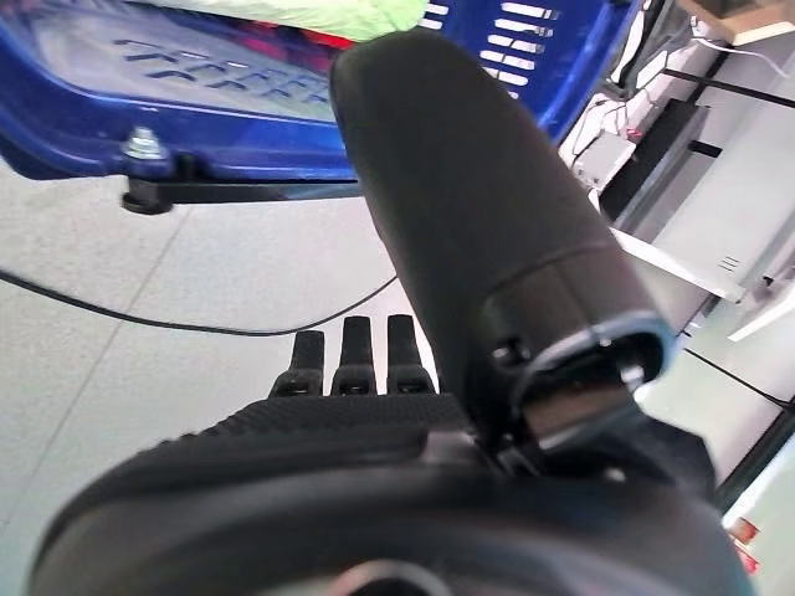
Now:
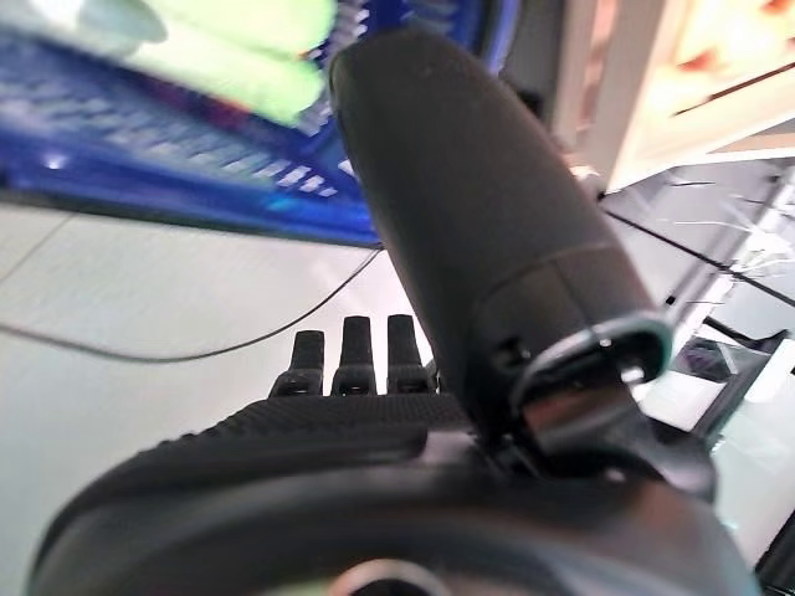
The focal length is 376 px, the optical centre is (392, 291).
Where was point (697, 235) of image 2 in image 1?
out of view
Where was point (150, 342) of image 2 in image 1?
[278, 315]
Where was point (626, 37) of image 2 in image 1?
out of view
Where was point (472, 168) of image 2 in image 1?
on the gripper
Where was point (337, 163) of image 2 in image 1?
hidden
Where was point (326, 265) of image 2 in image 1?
hidden
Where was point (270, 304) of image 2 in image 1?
[375, 262]
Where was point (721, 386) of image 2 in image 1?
out of view
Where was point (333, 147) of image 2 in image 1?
hidden
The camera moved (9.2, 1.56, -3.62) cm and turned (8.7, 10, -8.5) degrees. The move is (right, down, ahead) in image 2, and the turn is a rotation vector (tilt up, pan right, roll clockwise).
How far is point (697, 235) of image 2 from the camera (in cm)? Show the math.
Match in image 1: out of view, so can't triangulate
Estimated depth ≈ 146.6 cm
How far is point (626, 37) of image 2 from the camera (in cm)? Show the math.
Match in image 1: out of view, so can't triangulate
Estimated depth ≈ 32.7 cm
